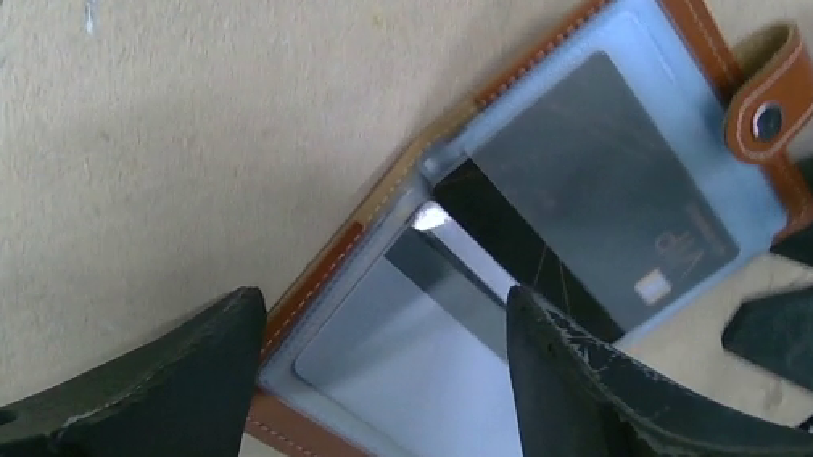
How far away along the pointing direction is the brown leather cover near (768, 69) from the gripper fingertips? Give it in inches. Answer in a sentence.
The forward distance from the fingertips along the gripper's pointing direction to the brown leather cover near (768, 69) is 2.1 inches.
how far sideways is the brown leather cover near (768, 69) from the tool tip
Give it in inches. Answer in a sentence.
The left-right offset of the brown leather cover near (768, 69) with respect to the end effector is 4.0 inches right.
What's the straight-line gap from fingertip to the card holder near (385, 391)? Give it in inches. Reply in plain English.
Straight-line range from the fingertips to the card holder near (385, 391): 1.3 inches.
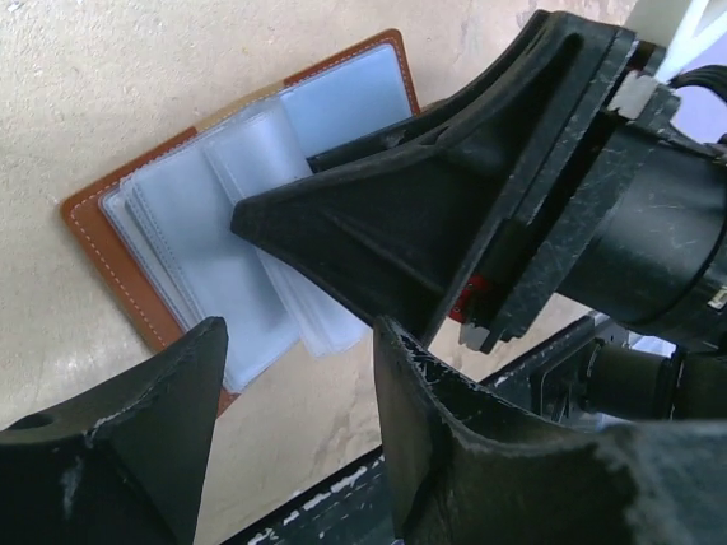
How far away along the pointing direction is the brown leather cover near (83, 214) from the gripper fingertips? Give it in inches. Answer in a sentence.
The forward distance from the fingertips along the gripper's pointing direction to the brown leather cover near (83, 214) is 1.4 inches.
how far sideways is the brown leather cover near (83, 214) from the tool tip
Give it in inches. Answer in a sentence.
The left-right offset of the brown leather cover near (83, 214) with respect to the end effector is 2.8 inches left.
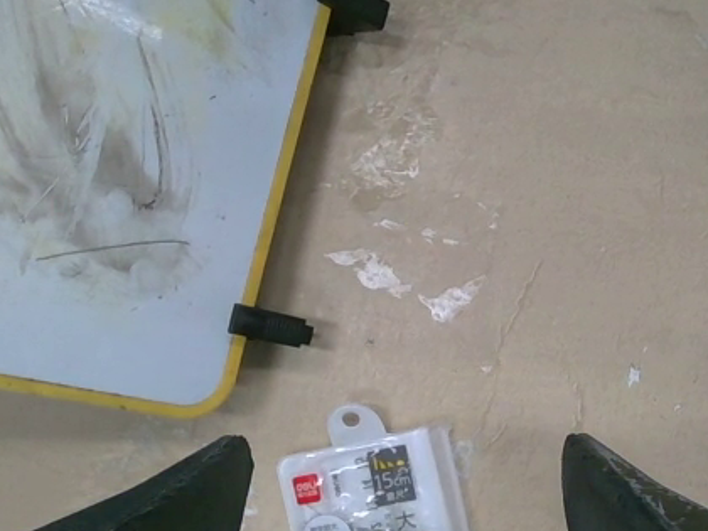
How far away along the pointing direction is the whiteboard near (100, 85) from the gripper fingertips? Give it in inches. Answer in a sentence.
The forward distance from the fingertips along the gripper's pointing direction to the whiteboard near (100, 85) is 6.4 inches.
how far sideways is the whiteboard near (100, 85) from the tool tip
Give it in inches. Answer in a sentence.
The left-right offset of the whiteboard near (100, 85) with respect to the end effector is 4.8 inches left.
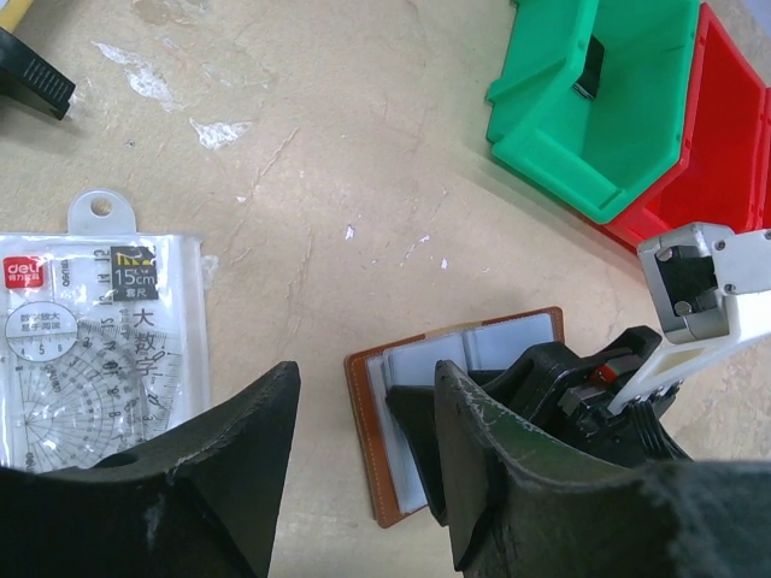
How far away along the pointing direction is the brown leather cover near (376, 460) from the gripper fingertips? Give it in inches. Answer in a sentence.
The forward distance from the fingertips along the gripper's pointing direction to the brown leather cover near (376, 460) is 1.2 inches.
